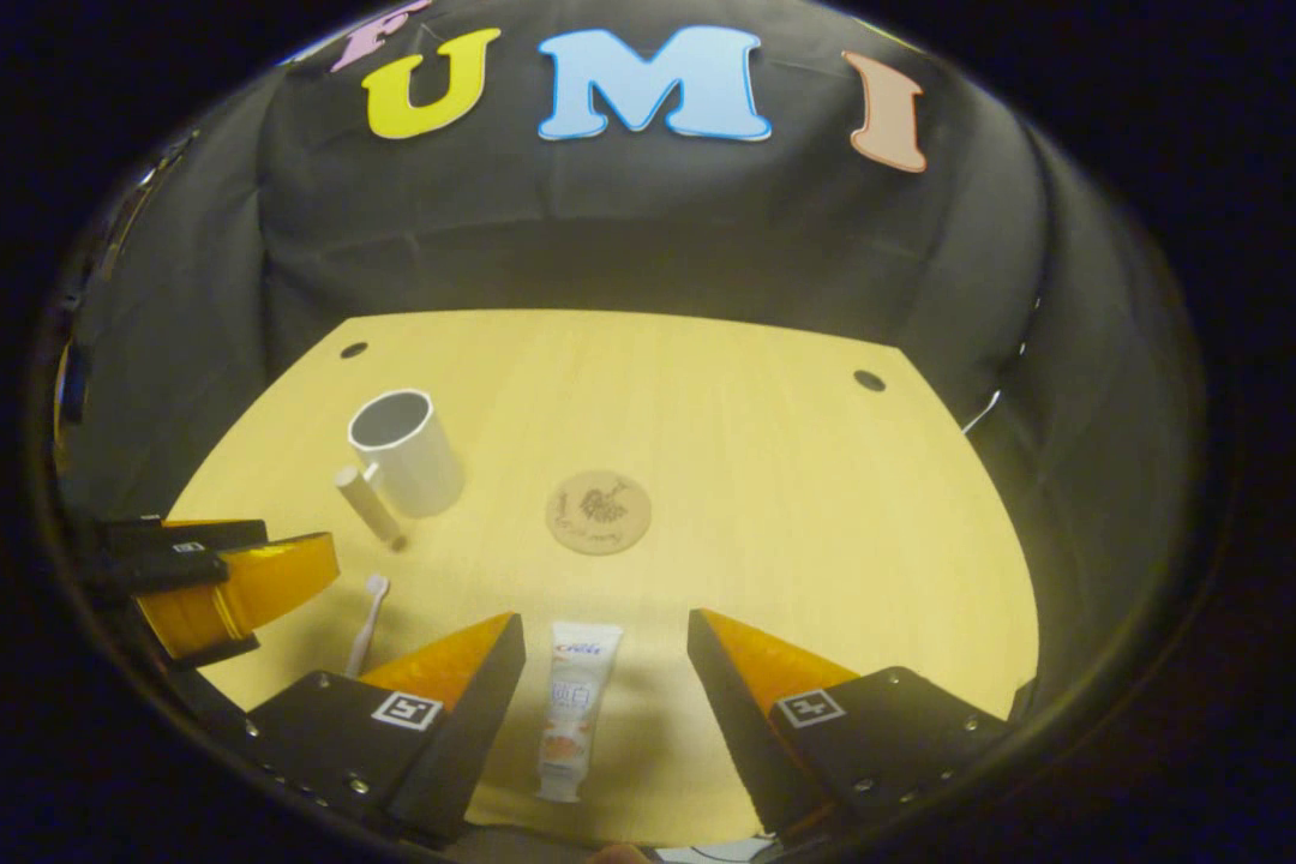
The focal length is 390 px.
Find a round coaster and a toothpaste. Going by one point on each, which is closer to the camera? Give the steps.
Round coaster: pixel (597, 505), depth: about 32.9 cm
Toothpaste: pixel (587, 643), depth: about 22.5 cm
Comparison: 22.5 < 32.9
Closer: toothpaste
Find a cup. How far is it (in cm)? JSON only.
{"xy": [400, 442], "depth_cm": 25.3}
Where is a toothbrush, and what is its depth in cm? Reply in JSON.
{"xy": [378, 583], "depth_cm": 26.1}
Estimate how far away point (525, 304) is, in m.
0.606
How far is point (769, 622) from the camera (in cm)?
24.4
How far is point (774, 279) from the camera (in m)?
0.500
